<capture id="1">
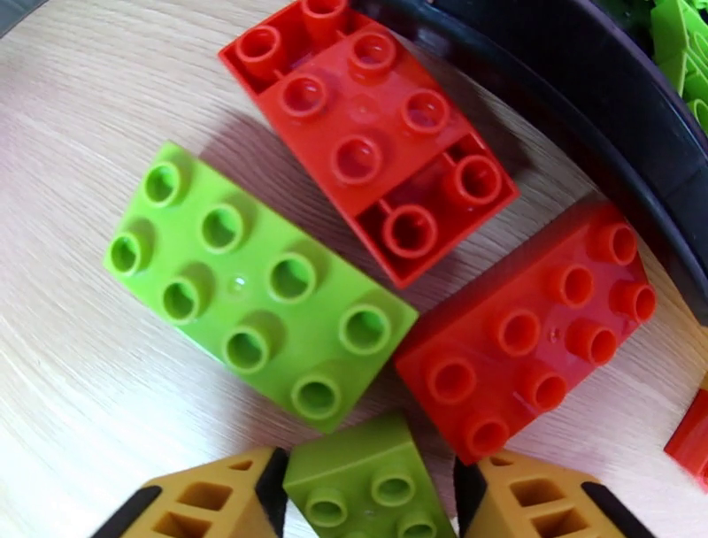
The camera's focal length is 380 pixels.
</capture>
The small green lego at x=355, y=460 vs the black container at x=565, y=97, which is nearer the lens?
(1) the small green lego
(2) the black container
2

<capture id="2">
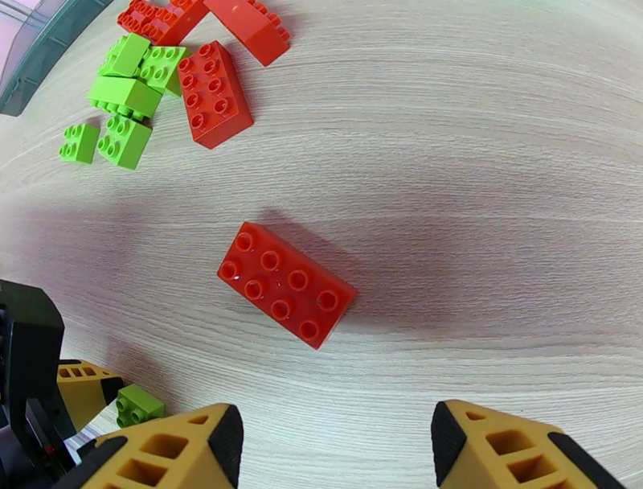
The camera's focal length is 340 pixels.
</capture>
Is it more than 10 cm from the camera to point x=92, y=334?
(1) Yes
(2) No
1

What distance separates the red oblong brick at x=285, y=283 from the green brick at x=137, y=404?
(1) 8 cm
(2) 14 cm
2

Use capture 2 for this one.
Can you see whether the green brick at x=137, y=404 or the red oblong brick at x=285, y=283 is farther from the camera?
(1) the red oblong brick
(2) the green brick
2

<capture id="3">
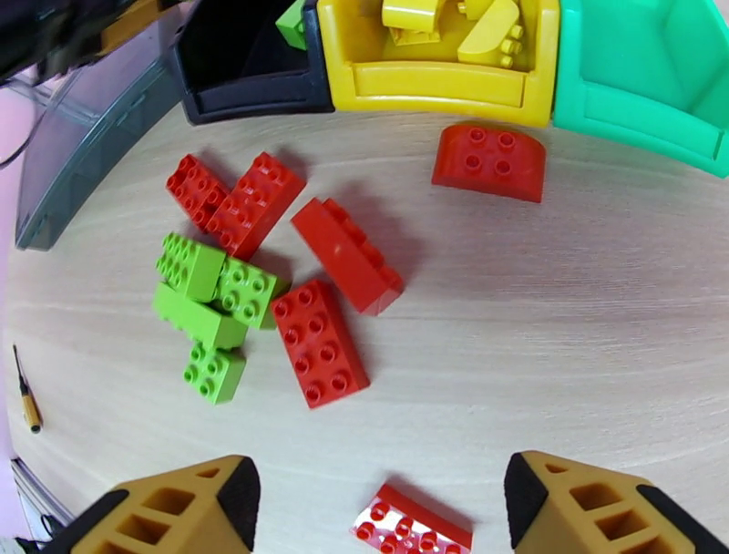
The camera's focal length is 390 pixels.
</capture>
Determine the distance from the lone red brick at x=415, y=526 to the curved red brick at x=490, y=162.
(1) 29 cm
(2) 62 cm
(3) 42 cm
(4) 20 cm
4

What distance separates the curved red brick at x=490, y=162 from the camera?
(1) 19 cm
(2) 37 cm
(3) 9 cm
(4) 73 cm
1

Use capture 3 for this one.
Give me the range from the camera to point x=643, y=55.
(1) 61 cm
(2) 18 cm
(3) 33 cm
2

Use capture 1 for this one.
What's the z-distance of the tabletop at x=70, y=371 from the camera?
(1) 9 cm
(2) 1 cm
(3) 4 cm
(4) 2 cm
1

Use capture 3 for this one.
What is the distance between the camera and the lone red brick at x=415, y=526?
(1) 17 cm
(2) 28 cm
1

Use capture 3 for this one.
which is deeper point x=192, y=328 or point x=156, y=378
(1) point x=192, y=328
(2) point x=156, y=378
2

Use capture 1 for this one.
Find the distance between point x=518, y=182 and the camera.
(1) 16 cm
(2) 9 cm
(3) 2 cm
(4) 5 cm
2

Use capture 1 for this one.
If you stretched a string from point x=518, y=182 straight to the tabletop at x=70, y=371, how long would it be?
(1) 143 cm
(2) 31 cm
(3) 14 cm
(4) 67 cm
3

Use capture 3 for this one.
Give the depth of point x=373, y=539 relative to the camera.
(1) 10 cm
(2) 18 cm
2

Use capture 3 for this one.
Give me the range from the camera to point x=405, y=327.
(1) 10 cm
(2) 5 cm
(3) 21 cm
3

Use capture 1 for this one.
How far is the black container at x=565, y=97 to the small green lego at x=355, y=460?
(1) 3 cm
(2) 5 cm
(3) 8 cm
3

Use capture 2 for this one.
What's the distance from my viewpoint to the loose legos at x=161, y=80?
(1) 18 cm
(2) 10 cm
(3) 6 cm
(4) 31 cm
1

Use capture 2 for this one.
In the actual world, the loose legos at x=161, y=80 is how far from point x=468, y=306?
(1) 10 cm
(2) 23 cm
2

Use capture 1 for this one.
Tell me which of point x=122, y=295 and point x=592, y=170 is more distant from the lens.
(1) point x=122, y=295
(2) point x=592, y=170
1

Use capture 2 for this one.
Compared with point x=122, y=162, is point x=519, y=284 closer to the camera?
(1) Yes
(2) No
1

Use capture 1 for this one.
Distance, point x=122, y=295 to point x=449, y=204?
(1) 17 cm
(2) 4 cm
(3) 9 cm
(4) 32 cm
3

